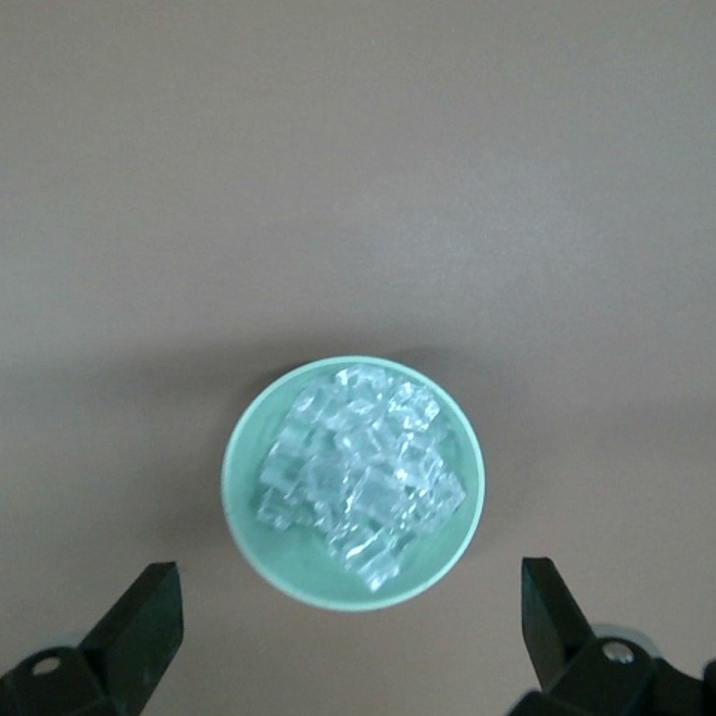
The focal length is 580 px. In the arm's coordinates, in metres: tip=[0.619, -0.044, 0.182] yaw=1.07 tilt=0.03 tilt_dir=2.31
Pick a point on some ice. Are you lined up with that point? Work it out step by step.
Ice: at (354, 470)
Going straight down, the gripper lands at: (364, 447)
Offset right in the image: about -0.006 m
Offset up in the image: about -0.012 m
Image right, in the arm's axes = (cos(yaw), sin(yaw)) = (cos(1.07), sin(1.07)) = (0.480, 0.877)
Image up, in the arm's axes = (-sin(yaw), cos(yaw)) = (-0.877, 0.480)
Move = offset right * image right + offset up * image up = -0.006 * (0.480, 0.877) + (-0.012) * (-0.877, 0.480) = (0.008, -0.011) m
New position = tip + move = (0.619, -0.044) + (0.008, -0.011) = (0.627, -0.055) m
Distance to move = sqrt(0.008^2 + (-0.011)^2) = 0.014 m
Lined up (within 0.02 m)? 0.014 < 0.02, so yes
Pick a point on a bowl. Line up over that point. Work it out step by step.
Bowl: at (291, 558)
Going straight down, the gripper lands at: (364, 447)
Offset right in the image: about -0.042 m
Offset up in the image: about -0.062 m
Image right, in the arm's axes = (cos(yaw), sin(yaw)) = (cos(1.07), sin(1.07)) = (0.480, 0.877)
Image up, in the arm's axes = (-sin(yaw), cos(yaw)) = (-0.877, 0.480)
Move = offset right * image right + offset up * image up = -0.042 * (0.480, 0.877) + (-0.062) * (-0.877, 0.480) = (0.034, -0.067) m
New position = tip + move = (0.619, -0.044) + (0.034, -0.067) = (0.653, -0.111) m
Distance to move = sqrt(0.034^2 + (-0.067)^2) = 0.075 m
Lined up before the move (within 0.02 m)? 0.075 >= 0.02, so no
